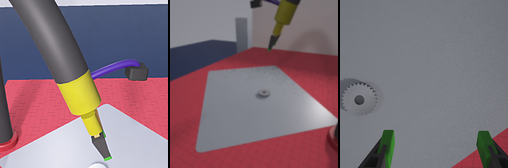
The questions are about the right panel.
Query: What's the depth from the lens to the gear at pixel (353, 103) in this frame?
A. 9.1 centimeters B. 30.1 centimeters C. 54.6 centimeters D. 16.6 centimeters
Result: B. 30.1 centimeters
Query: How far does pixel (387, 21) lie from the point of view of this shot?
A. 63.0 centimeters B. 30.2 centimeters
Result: B. 30.2 centimeters
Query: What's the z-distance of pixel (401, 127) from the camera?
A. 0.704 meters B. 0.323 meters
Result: B. 0.323 meters
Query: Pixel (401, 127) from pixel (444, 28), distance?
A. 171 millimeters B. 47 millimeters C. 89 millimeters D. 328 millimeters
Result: A. 171 millimeters
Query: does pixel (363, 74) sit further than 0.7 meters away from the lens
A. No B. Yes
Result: A. No
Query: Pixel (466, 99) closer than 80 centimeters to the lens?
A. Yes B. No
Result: A. Yes
